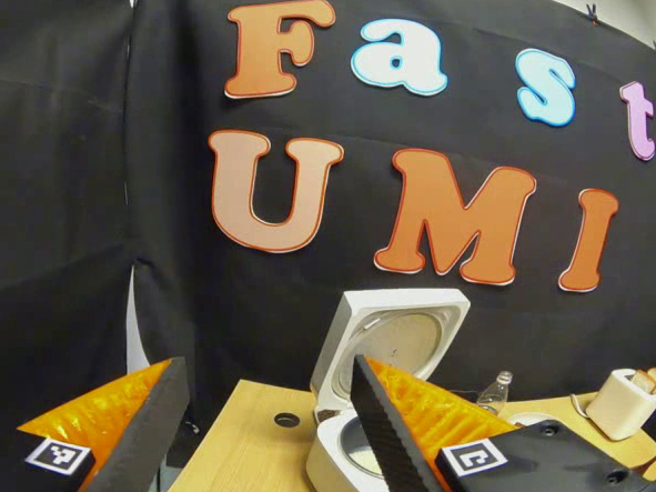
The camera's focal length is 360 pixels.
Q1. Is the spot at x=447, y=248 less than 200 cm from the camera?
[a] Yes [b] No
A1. [a] Yes

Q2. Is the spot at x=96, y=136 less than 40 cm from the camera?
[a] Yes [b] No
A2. [b] No

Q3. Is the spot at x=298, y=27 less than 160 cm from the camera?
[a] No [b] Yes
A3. [b] Yes

